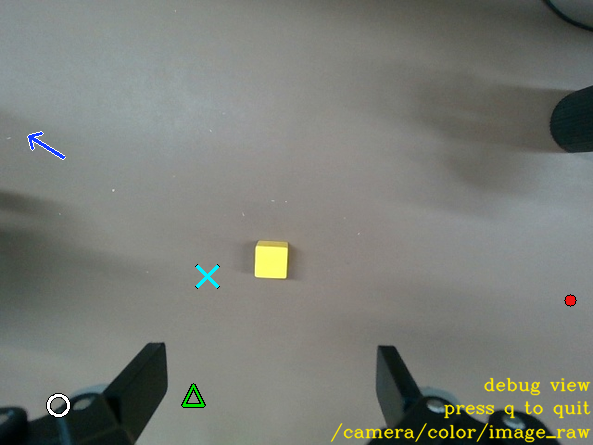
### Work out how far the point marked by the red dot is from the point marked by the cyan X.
About 61.8 cm.

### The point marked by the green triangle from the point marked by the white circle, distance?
About 25.1 cm.

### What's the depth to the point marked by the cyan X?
About 61.1 cm.

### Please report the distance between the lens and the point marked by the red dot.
About 60.2 cm.

